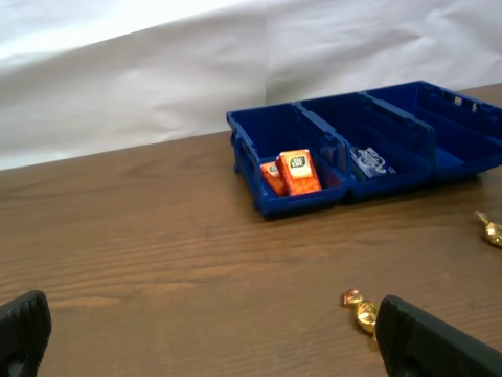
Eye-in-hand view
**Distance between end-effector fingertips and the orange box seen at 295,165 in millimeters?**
322 millimetres

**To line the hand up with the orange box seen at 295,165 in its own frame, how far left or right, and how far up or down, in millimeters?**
84 millimetres to the right; 78 millimetres down

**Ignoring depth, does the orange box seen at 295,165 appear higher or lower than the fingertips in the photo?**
higher

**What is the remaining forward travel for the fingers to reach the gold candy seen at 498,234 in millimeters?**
215 millimetres

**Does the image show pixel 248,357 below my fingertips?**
yes

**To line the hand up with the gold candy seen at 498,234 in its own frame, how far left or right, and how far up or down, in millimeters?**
265 millimetres to the right; 107 millimetres down

